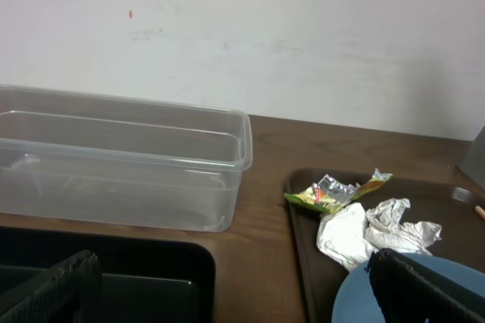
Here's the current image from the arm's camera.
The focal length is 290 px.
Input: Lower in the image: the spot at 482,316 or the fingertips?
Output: the spot at 482,316
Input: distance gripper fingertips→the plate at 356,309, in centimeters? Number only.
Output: 19.4
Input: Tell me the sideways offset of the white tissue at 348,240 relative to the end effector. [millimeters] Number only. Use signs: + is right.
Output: 122
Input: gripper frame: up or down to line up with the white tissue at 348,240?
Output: down
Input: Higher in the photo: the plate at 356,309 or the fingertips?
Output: the fingertips
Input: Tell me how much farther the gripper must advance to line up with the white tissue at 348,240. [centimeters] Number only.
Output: 16.8
